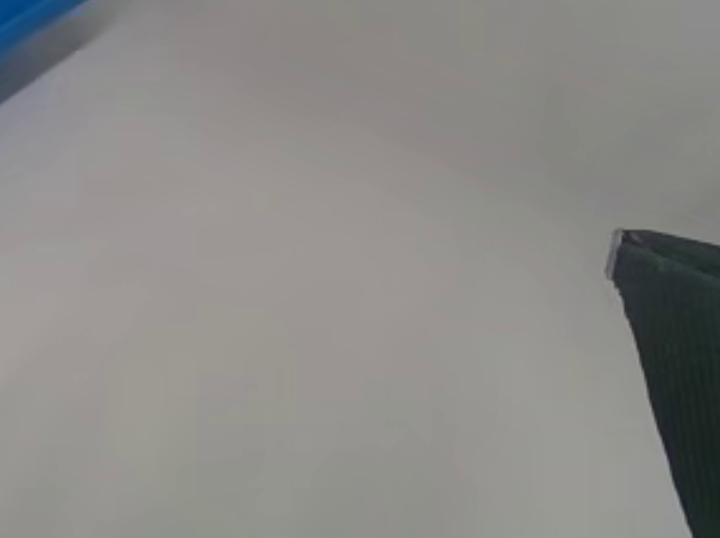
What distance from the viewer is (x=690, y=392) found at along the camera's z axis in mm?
96

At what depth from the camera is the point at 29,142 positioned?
0.926 feet

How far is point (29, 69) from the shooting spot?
0.308 meters

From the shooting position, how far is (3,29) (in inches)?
10.67

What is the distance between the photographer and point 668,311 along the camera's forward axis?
0.100 meters

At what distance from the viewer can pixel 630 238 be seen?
10.9 cm
